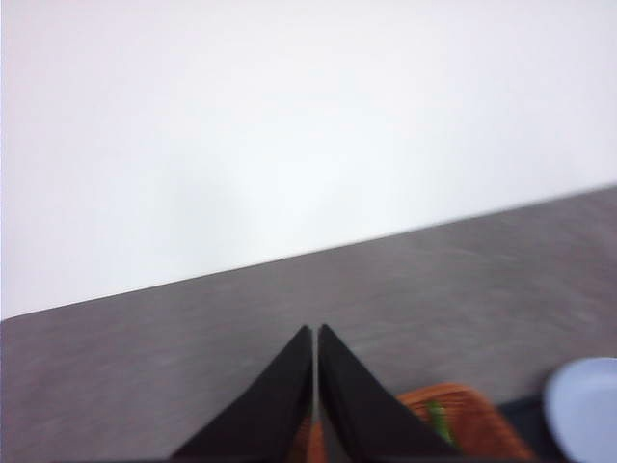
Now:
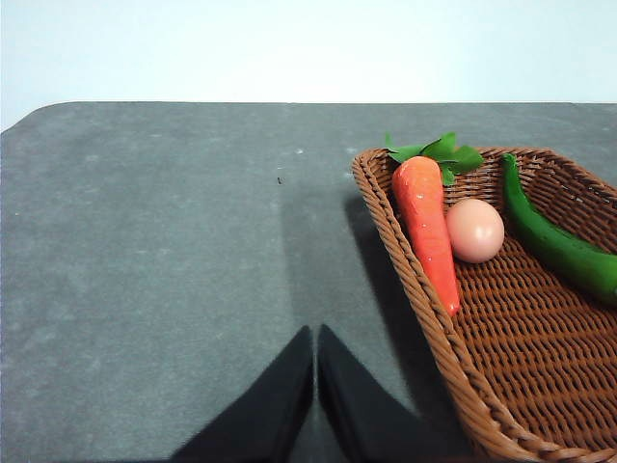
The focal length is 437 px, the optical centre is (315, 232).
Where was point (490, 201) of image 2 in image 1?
hidden
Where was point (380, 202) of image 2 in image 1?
out of view
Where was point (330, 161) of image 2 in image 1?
hidden
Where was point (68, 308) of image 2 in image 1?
out of view
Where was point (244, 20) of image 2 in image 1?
[154, 223]
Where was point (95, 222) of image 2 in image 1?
out of view
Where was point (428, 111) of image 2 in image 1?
[343, 261]
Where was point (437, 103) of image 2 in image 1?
[349, 244]
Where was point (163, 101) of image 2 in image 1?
[84, 302]
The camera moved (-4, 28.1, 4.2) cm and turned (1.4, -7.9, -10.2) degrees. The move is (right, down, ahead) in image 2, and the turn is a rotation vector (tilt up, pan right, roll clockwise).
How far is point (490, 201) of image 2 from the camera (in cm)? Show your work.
In image 1: hidden, so can't triangulate
Estimated depth ≈ 40.6 cm
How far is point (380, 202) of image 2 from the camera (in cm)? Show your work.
In image 1: out of view, so can't triangulate
Estimated depth ≈ 31.0 cm
